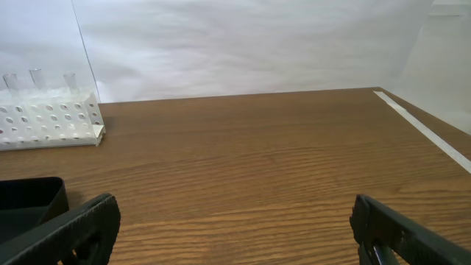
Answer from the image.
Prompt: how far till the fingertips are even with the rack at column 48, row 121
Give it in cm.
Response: 26.0

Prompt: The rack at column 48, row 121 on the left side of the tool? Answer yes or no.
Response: Yes.

